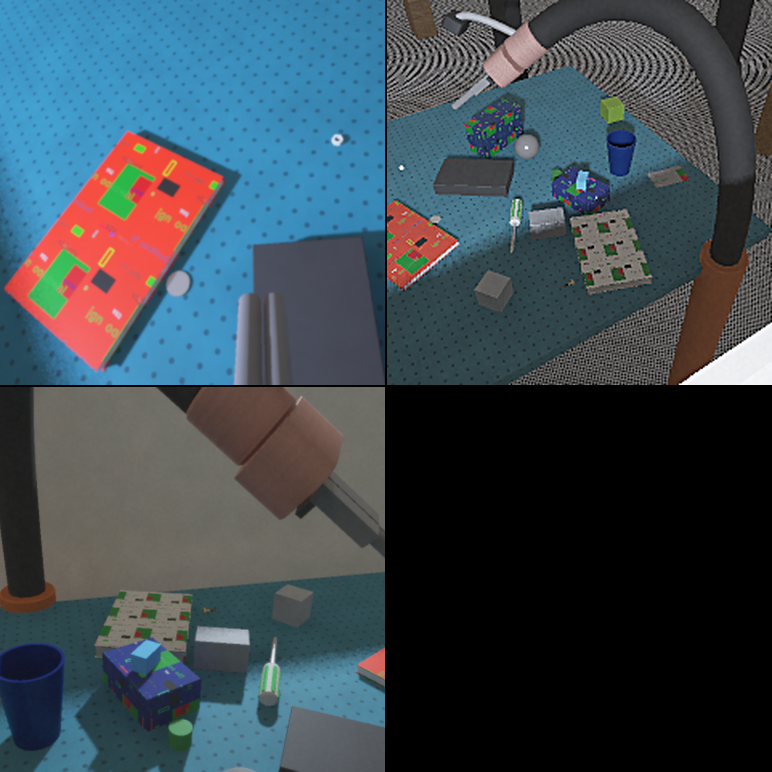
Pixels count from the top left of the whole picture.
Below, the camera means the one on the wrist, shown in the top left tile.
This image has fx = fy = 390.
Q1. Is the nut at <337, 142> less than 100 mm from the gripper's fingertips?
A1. no

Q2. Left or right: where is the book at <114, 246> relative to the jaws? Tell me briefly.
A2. Hmm, left.

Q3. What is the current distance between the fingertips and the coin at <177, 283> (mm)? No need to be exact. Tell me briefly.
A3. Something like 248 mm.

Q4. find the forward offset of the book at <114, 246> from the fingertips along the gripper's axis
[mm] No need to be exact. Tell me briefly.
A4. Around 215 mm forward.

